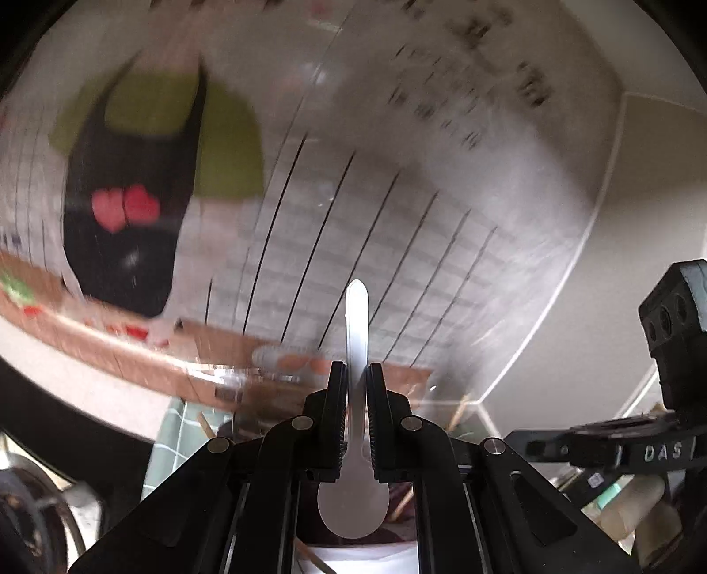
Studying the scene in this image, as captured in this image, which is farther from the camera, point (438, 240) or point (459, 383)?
point (459, 383)

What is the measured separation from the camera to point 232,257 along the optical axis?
0.707ft

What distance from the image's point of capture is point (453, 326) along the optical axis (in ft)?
1.01

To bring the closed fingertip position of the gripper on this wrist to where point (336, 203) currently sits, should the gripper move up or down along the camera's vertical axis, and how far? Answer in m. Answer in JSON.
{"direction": "up", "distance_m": 0.112}

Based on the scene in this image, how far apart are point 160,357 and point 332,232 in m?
0.23

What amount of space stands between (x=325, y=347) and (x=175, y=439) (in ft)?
0.65

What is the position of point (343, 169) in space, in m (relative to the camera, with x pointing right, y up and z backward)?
(-0.009, 0.102, -0.199)

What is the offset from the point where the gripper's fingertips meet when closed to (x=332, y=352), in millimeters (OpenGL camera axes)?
(-23, -23, -157)

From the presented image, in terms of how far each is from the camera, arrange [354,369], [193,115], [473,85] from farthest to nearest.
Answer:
[473,85] > [193,115] > [354,369]

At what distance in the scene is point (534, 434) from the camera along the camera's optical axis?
0.356ft

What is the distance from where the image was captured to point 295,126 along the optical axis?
0.569ft

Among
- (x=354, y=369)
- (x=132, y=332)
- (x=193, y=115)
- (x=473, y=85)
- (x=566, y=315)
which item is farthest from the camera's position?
(x=566, y=315)

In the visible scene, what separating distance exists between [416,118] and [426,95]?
25 millimetres

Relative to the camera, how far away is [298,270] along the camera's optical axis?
9.25 inches

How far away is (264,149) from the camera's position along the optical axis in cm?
17.8

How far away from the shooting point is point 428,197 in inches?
8.78

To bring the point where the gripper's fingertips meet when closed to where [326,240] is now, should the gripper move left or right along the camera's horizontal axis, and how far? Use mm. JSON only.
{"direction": "left", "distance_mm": 24}

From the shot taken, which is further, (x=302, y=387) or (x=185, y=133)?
(x=302, y=387)

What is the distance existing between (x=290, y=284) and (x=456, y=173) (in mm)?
182

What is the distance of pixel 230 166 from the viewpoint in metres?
0.18

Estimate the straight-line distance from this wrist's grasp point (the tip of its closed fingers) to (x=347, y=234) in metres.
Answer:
0.13

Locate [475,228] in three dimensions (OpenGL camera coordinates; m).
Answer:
(0.122, 0.070, -0.248)

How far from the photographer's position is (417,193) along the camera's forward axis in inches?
8.63

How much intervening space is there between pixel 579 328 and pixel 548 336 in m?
0.06

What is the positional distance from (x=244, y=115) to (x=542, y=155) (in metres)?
0.30

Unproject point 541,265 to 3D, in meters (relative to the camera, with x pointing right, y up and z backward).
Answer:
(0.245, 0.043, -0.293)

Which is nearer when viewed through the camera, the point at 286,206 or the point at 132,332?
the point at 286,206
